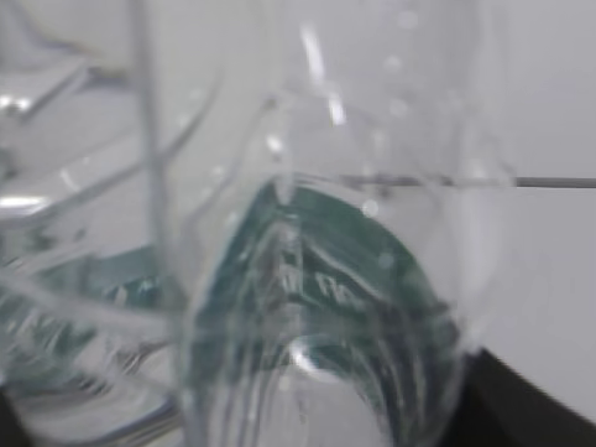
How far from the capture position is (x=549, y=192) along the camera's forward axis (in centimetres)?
27.7

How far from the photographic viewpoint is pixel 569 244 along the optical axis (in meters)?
0.28

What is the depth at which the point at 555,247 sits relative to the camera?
10.90 inches

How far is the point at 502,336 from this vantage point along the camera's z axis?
0.920 ft

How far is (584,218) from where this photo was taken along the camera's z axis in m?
0.27

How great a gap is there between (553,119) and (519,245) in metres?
0.06

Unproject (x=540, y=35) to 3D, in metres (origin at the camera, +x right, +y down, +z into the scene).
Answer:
(0.106, -0.083, 0.271)

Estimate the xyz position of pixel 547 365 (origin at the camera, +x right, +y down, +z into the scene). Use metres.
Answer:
(0.109, 0.062, 0.279)

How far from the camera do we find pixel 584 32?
26.7 centimetres

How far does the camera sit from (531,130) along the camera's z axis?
10.88 inches

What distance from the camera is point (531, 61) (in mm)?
274

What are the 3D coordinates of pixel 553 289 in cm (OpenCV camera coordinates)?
(11.2, 2.9, 27.8)

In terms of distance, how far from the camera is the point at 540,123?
10.83 inches
